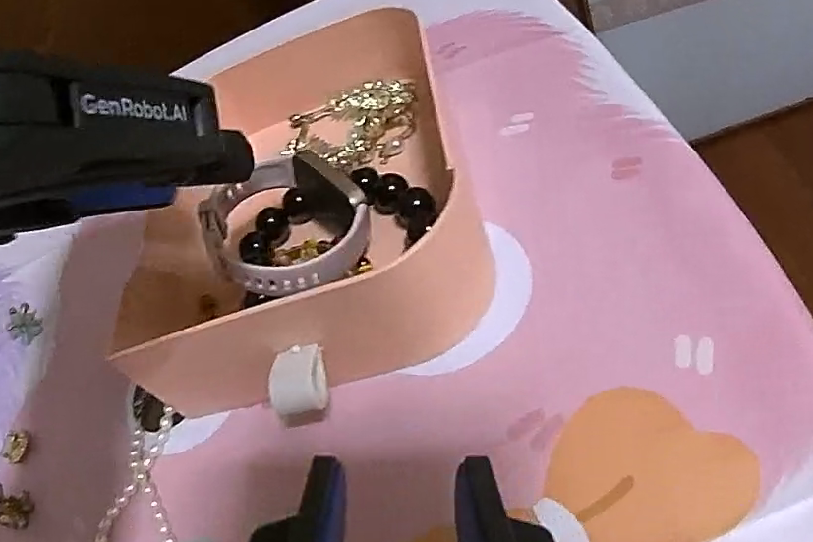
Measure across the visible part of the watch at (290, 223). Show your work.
Actual size ≈ 6.1 cm
Edges: (209, 251), (364, 199)
Size in the image = √((364 - 209)² + (251 - 199)²) = 163 px
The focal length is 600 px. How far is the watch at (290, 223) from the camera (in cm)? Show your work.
Depth = focal length · actual size / size in the image = 600 · 6.1 / 163 = 22.5 cm
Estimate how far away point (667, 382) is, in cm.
16.9
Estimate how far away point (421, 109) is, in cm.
27.7
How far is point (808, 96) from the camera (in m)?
0.96
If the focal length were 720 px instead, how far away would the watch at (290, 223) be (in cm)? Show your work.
Depth = focal length · actual size / size in the image = 720 · 6.1 / 163 = 26.9 cm
